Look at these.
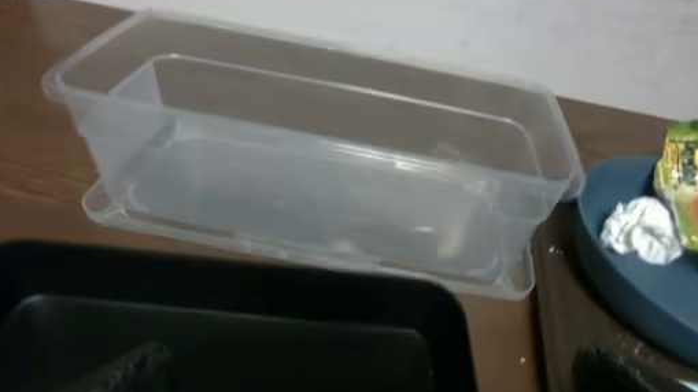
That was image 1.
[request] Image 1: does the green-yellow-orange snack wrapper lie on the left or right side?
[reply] right
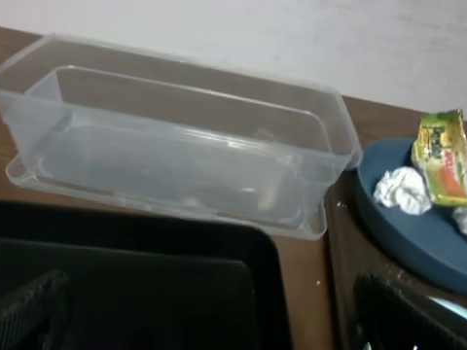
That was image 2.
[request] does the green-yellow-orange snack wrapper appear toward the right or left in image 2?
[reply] right
